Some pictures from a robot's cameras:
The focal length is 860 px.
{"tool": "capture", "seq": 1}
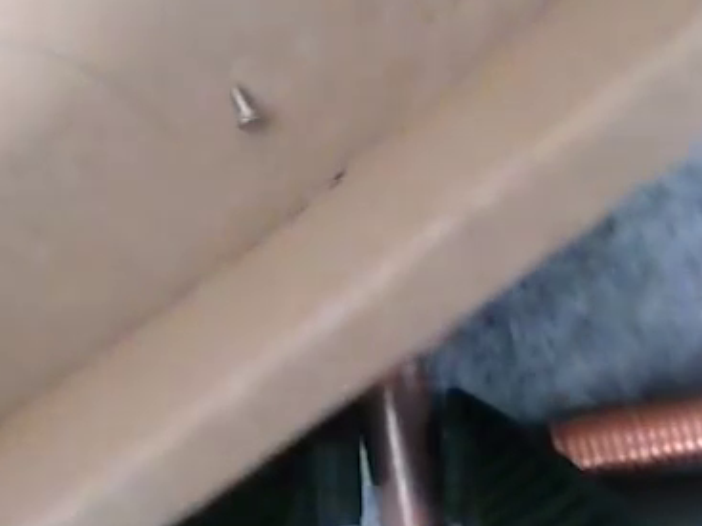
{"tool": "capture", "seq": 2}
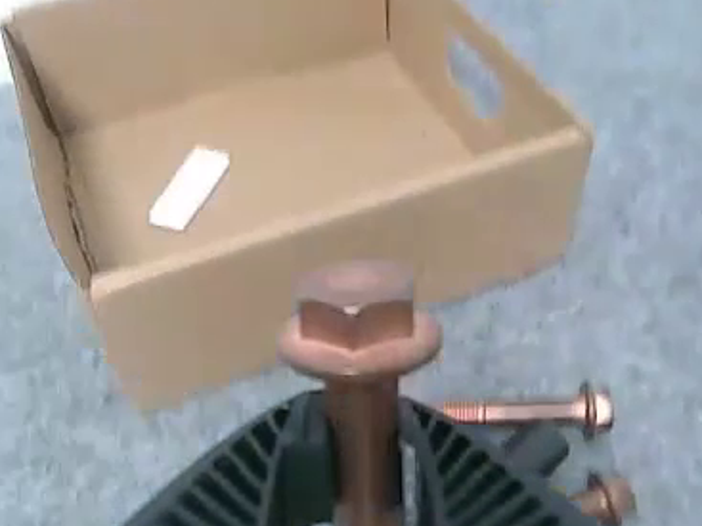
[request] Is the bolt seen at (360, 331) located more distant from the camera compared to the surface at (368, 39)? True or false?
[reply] false
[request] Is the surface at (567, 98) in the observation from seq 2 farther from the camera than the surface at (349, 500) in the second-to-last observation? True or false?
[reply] true
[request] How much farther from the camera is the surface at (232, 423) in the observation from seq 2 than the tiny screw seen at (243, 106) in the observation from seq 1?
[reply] 204 millimetres
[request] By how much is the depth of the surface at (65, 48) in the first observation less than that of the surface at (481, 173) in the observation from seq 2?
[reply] 189 millimetres
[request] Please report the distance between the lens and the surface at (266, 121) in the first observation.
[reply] 114 millimetres
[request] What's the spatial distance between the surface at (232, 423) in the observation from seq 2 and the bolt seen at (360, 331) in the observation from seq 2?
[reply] 213 millimetres
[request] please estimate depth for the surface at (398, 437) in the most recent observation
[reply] 125 millimetres
